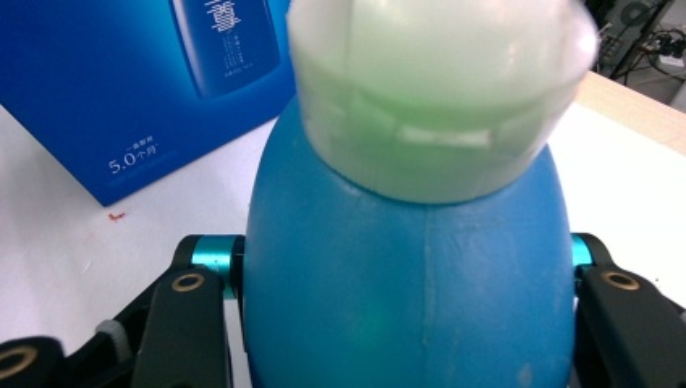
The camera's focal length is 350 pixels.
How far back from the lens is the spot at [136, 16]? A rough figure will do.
I'd estimate 187 millimeters.

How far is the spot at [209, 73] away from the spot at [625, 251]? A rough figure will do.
Just about 296 millimeters.

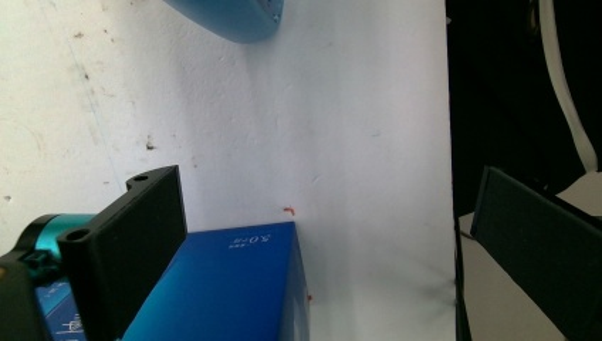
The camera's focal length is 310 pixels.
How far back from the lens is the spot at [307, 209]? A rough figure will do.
I'd estimate 279 millimeters.

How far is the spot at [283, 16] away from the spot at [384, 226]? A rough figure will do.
Just about 197 millimeters.

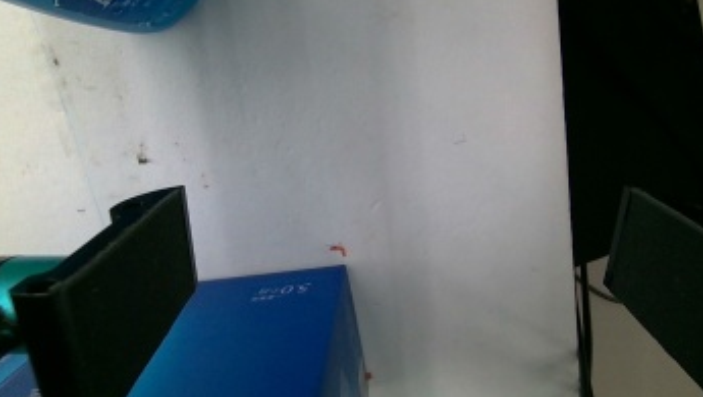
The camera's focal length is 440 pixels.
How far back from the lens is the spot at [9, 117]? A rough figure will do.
I'd estimate 277 millimeters.

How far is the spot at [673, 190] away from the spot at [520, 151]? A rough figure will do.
Just about 168 millimeters.

